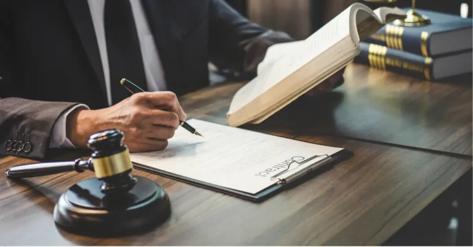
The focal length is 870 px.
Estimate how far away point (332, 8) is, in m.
1.885
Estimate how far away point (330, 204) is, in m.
1.036
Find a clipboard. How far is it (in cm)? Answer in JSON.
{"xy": [277, 179], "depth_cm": 108.6}
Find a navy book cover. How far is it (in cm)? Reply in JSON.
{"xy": [426, 36], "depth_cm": 154.3}
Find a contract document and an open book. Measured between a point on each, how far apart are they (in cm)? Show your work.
Contract document: pixel (232, 156), depth ≈ 117.2 cm
Open book: pixel (306, 62), depth ≈ 126.1 cm
Offset in the image plane ≈ 17.0 cm
Depth offset = 126.1 - 117.2 = 8.9 cm
Total distance = √(offset in the image plane² + depth offset²) = √(17.0² + 8.9²) = 19.2 cm
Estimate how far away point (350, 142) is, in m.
1.241
